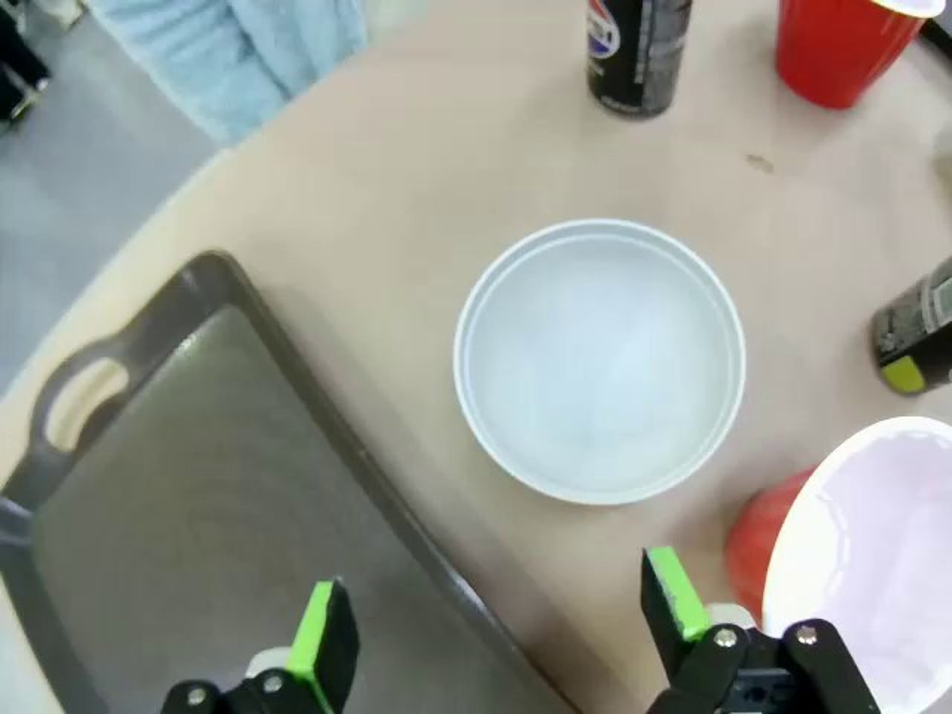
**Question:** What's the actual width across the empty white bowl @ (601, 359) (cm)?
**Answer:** 11.1 cm

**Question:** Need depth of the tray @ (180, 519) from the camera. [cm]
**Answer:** 25.7 cm

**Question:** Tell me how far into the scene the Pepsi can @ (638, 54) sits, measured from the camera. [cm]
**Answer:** 22.1 cm

